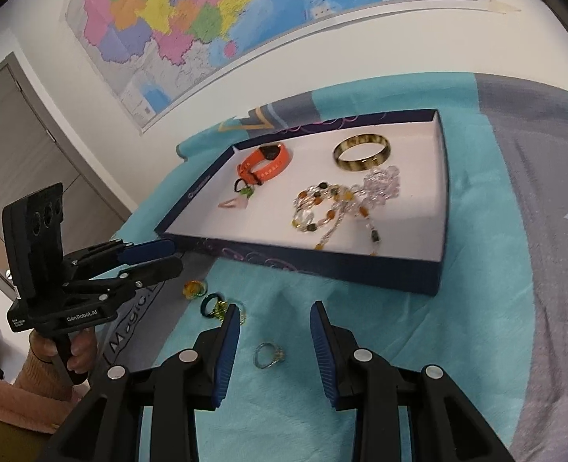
need distance the spot at pixel 299,208 to the spot at pixel 275,58
[A] 30.2 cm [B] 3.1 cm [C] 14.1 cm [D] 6.6 cm

A

Find the depth of the spot at pixel 466,135.
[A] 18.3 cm [B] 37.0 cm

A

Which is closer to the camera if you compare the spot at pixel 126,321 and the spot at pixel 275,58?
[A] the spot at pixel 275,58 [B] the spot at pixel 126,321

B

Is the spot at pixel 299,208 located more distant from the camera compared to the spot at pixel 338,260?
[A] No [B] Yes

B

In terms of depth, which comes first from the camera: the spot at pixel 129,383 or the spot at pixel 316,264?
[A] the spot at pixel 129,383 [B] the spot at pixel 316,264

A

